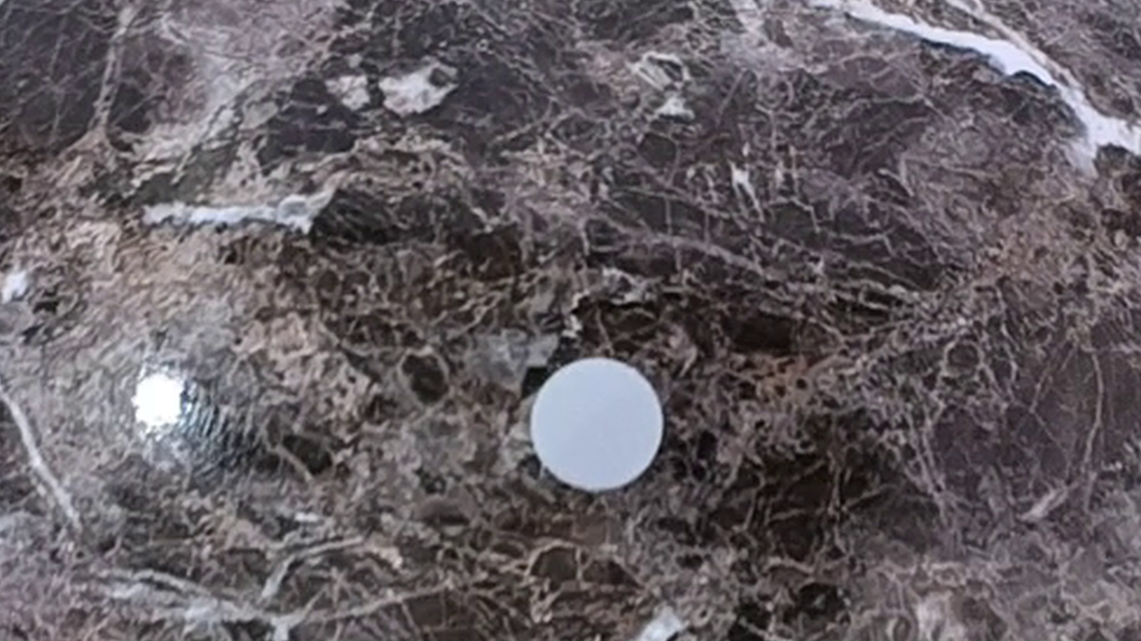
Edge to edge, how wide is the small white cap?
2.4 cm
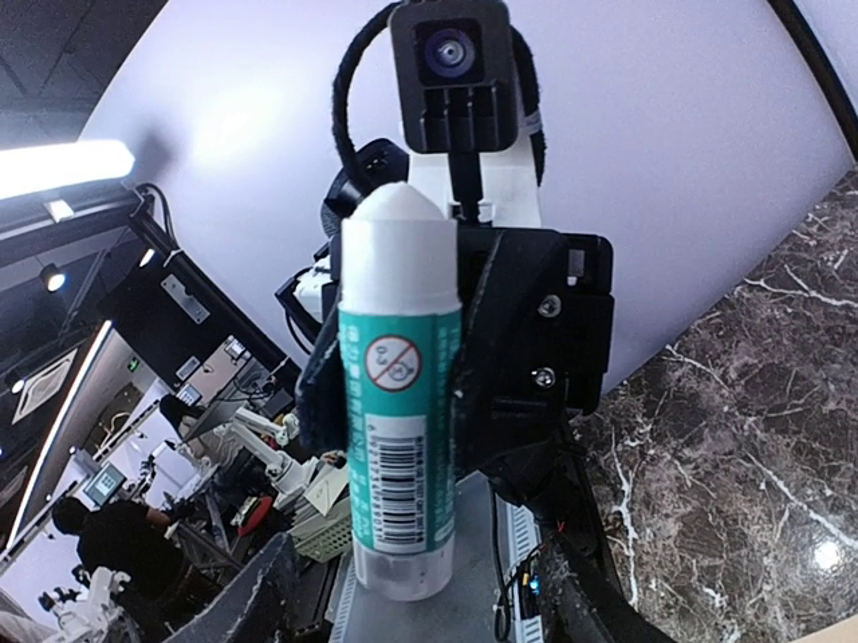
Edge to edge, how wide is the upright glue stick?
1.8 cm
